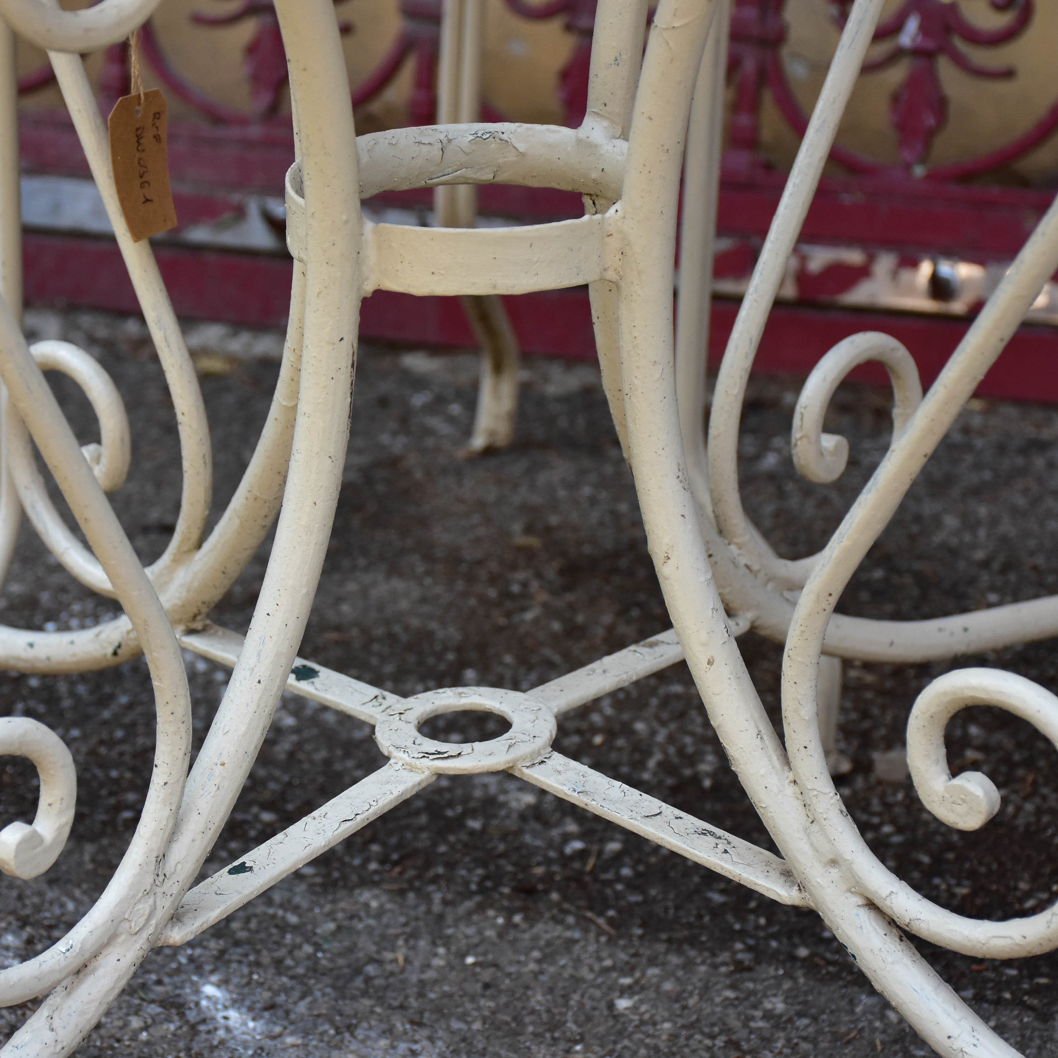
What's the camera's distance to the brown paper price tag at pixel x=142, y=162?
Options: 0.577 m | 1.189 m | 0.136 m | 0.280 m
1.189 m
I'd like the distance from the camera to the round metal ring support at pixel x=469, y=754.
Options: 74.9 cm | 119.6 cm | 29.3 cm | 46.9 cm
119.6 cm
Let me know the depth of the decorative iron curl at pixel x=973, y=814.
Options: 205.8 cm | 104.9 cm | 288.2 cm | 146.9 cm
104.9 cm
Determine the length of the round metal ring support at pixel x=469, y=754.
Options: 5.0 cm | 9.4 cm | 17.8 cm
9.4 cm
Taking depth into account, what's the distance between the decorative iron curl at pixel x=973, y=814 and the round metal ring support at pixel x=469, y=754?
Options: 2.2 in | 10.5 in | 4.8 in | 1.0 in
10.5 in
